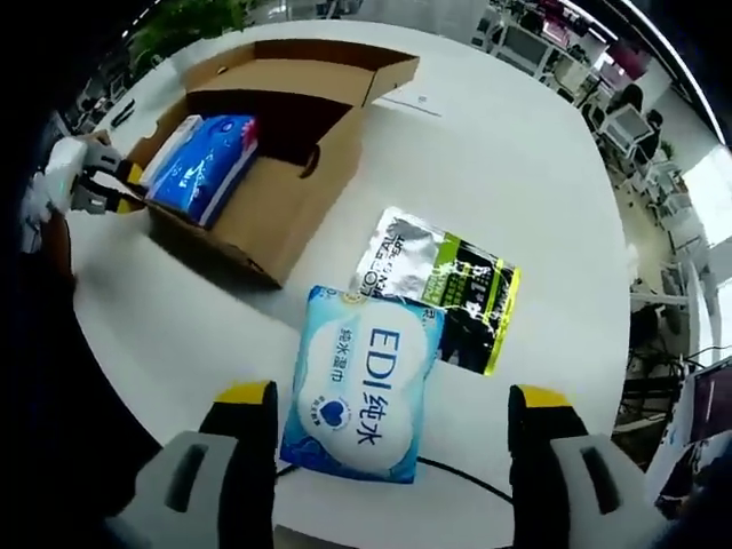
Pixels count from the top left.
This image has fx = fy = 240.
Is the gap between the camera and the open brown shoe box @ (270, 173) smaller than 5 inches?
no
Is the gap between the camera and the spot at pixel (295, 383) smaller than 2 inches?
no
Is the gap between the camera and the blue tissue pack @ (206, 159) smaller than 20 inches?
yes
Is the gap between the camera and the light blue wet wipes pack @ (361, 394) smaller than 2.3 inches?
no
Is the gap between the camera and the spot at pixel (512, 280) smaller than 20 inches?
yes
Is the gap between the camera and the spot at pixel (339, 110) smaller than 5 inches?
no
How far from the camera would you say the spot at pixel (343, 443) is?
Depth: 4.9 inches.
